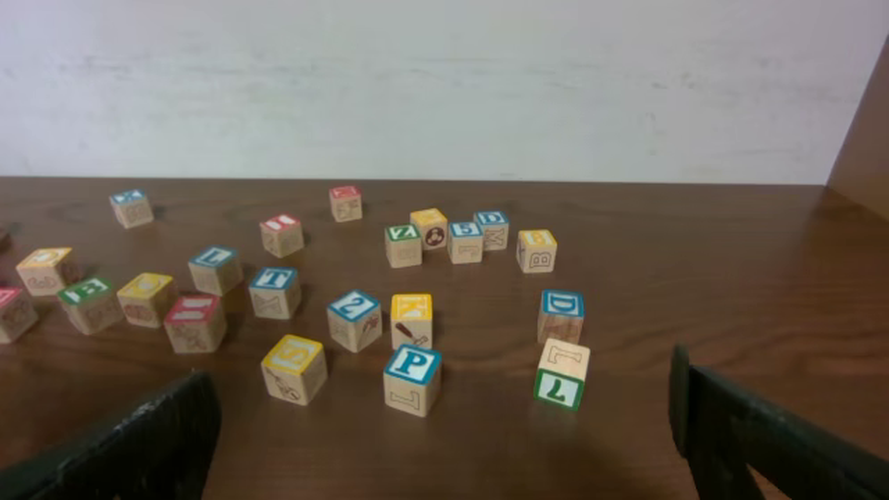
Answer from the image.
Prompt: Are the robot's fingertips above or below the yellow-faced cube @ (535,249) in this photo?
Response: Below.

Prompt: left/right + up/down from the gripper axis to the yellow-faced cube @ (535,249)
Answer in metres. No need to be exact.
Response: Right: 0.09 metres / down: 0.11 metres.

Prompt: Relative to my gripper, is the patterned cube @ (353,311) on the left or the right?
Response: Left.

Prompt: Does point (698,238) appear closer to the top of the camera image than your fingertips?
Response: Yes.

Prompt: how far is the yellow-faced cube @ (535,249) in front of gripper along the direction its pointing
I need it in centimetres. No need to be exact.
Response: 32 centimetres.

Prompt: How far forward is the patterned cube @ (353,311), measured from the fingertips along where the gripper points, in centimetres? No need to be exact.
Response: 21 centimetres.

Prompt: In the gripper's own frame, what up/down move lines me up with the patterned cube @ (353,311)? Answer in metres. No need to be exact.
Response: Down: 0.11 metres.

